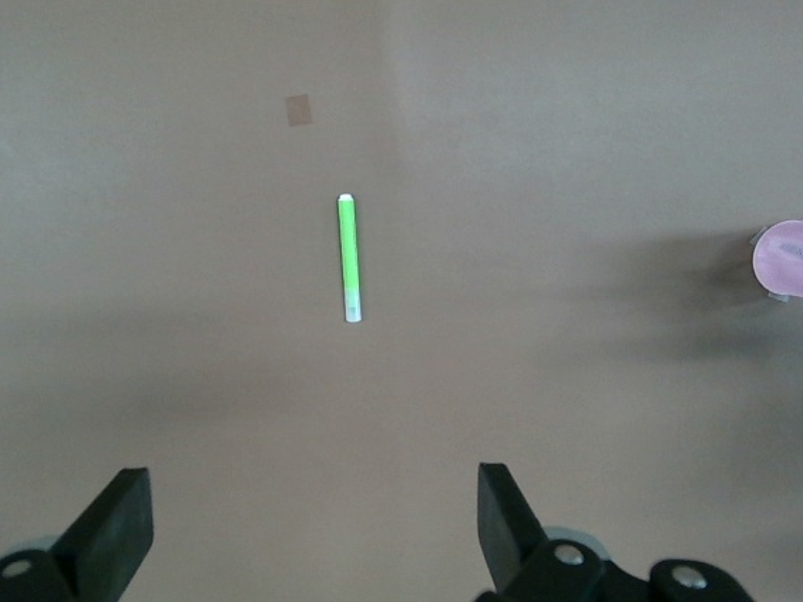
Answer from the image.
The horizontal offset in the image from the tool tip to the light green pen at pixel [345, 202] is 0.3 cm to the right.
Ignoring sideways offset, the light green pen at pixel [345, 202] is ahead of the fingertips along the tool axis by 41.0 cm.
